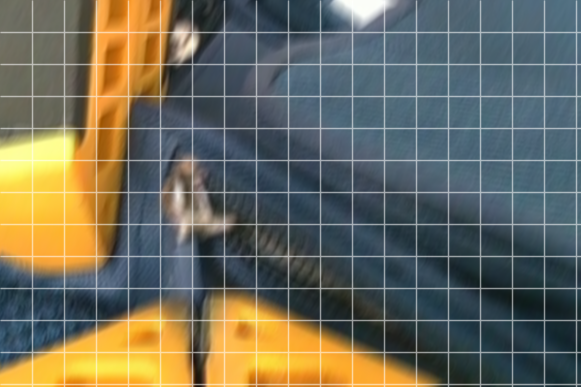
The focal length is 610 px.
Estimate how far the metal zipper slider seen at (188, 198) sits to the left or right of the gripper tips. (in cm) 0.4 cm to the left.
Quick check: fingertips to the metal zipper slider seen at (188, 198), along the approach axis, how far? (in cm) About 1.6 cm.
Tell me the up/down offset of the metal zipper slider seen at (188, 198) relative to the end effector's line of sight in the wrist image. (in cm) 1.5 cm up.
